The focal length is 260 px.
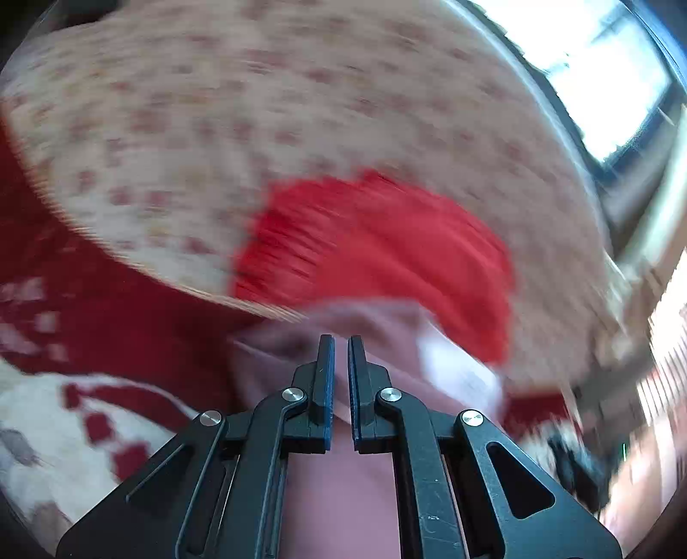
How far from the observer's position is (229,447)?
6.0 centimetres

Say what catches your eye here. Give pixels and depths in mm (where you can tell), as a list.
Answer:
- bright window (593, 73)
- dusty pink garment (344, 473)
- floral bedspread (215, 108): 246 mm
- red garment (378, 241): 244 mm
- white care label (455, 366): 246 mm

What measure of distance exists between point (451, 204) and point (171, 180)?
1.139 feet

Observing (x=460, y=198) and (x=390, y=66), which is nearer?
(x=390, y=66)

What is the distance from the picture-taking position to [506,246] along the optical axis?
0.41 metres

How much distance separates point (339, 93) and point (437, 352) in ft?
1.10

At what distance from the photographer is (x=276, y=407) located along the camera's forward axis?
0.07 meters

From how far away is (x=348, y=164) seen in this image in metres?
0.30

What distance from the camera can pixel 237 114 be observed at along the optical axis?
0.26 meters

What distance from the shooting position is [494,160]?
337mm

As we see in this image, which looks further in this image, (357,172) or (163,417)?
(357,172)

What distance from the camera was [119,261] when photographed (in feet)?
0.55

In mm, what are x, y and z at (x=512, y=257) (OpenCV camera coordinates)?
(324, -46, 421)

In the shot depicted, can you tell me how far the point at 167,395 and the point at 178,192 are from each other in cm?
24.3

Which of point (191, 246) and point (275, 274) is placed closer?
point (275, 274)

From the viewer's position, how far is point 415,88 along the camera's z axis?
287mm

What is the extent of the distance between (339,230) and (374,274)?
0.168 ft

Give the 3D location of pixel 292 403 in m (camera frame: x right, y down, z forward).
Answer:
(-0.014, 0.037, 0.074)
